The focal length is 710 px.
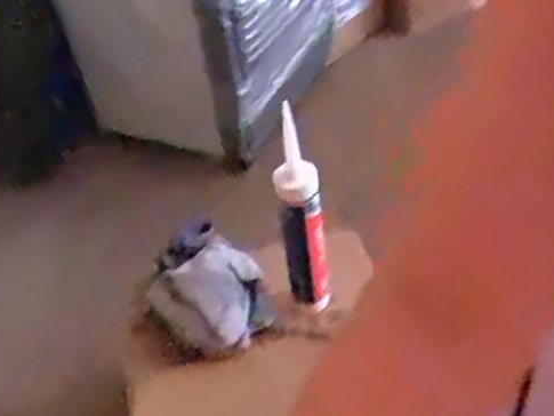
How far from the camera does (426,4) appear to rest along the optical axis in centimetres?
180.7

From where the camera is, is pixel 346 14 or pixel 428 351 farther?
pixel 346 14

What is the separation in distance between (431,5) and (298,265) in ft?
3.854

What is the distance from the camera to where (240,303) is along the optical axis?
0.906m

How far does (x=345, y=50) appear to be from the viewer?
1708 millimetres

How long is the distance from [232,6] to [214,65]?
9.9 centimetres

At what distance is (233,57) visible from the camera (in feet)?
3.916

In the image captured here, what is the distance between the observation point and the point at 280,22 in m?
1.292

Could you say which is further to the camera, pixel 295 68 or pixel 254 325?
pixel 295 68

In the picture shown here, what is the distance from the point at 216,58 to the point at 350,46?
629 millimetres

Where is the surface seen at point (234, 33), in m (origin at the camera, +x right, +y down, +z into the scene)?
(-0.069, -0.284, 1.164)

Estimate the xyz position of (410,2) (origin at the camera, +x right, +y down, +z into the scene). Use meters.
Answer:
(0.336, -0.516, 1.785)

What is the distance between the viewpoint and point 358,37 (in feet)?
5.640

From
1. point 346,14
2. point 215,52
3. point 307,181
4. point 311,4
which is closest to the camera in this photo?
point 307,181

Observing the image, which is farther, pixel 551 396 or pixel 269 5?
pixel 269 5

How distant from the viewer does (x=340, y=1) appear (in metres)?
1.610

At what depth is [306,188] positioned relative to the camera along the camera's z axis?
0.796 metres

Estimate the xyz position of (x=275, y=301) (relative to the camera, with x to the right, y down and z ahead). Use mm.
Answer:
(-1, 122, 932)

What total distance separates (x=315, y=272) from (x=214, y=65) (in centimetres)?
44.6

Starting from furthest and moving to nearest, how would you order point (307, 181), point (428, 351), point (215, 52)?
point (215, 52)
point (428, 351)
point (307, 181)

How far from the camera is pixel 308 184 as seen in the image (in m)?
0.796

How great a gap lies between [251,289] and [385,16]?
41.89 inches

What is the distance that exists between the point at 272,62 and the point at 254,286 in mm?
524
